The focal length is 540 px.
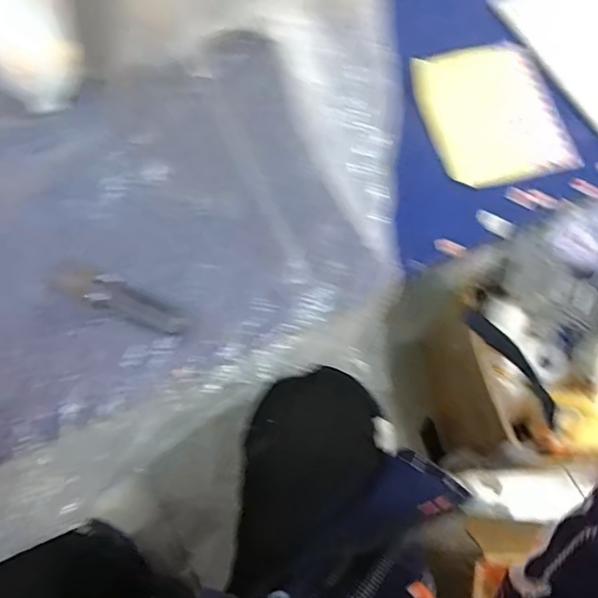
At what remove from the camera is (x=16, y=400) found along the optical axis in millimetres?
341

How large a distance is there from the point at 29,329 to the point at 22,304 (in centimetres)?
2.0

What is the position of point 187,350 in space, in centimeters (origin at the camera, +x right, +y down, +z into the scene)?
(-7.4, 3.6, 36.3)

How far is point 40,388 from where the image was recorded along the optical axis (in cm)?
34.3

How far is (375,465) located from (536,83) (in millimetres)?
358

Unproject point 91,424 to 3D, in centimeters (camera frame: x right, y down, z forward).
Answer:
(-13.2, 8.1, 34.5)

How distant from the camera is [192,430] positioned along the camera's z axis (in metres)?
0.352

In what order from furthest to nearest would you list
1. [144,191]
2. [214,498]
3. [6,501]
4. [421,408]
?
[421,408] → [214,498] → [144,191] → [6,501]

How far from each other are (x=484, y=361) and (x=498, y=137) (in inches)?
13.74

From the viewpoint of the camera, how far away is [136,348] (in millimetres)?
360

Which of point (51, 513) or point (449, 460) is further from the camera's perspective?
point (449, 460)

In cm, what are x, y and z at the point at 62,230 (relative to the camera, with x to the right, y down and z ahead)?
(-16.5, -4.7, 39.1)

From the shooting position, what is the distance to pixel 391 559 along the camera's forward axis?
0.426 metres

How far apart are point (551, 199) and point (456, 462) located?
50.3 centimetres

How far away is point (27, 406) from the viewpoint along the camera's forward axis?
34.0cm

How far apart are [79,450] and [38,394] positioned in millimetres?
44

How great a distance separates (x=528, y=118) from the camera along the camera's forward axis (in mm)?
442

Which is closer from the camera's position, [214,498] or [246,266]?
[246,266]

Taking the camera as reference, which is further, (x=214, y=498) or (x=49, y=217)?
(x=214, y=498)

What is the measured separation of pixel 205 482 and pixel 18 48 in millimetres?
486

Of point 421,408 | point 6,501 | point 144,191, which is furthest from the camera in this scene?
point 421,408

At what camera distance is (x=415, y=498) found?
1.502 feet

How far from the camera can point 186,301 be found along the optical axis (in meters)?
0.376
